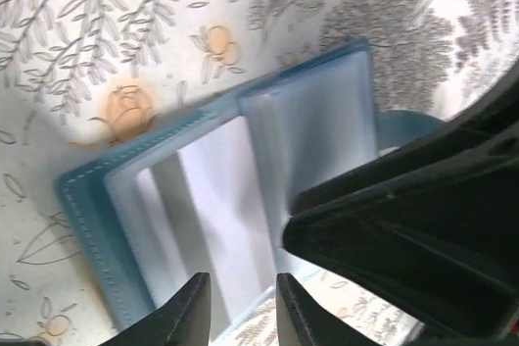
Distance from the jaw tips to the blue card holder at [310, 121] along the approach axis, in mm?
Still 74 mm.
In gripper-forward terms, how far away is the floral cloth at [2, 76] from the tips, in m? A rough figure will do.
0.03 m ahead.
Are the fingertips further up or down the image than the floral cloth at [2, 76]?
In the image, the fingertips appear further down.
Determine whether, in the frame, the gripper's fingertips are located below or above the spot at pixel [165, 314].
In the frame, the gripper's fingertips are above the spot at pixel [165, 314].
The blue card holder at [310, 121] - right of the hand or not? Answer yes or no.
yes
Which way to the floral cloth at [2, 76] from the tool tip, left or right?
The answer is left.
